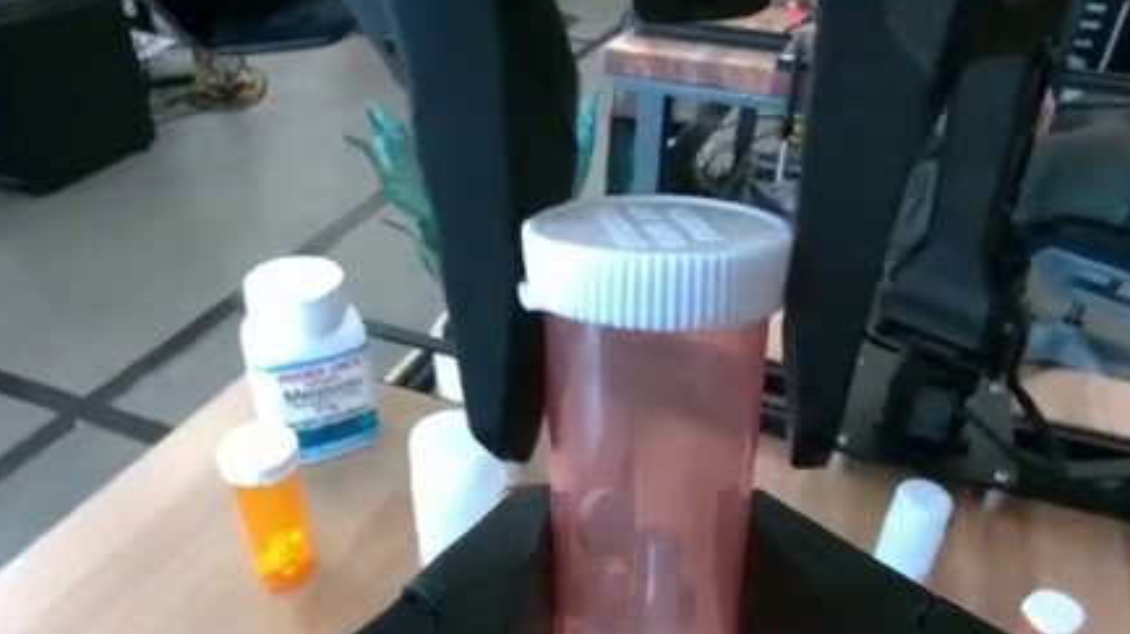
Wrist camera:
> For someone opposite the camera, to bring the salmon-orange medicine bottle seen at x=262, y=444 closer to the pink bottle seen at x=656, y=270, should I say move it to your left or right?
left
> With y measured upward from the image's bottom edge, which of the white bottle seen at x=301, y=327 or the salmon-orange medicine bottle seen at x=262, y=444 comes first when sorting by y descending?
the white bottle
> Sorting items by how far they are from the camera, farthest first, does the pink bottle seen at x=656, y=270 come after the white bottle seen at x=301, y=327?
yes
> To move the view from the salmon-orange medicine bottle seen at x=262, y=444 over to the pink bottle seen at x=656, y=270, should the frame pan right or left?
right
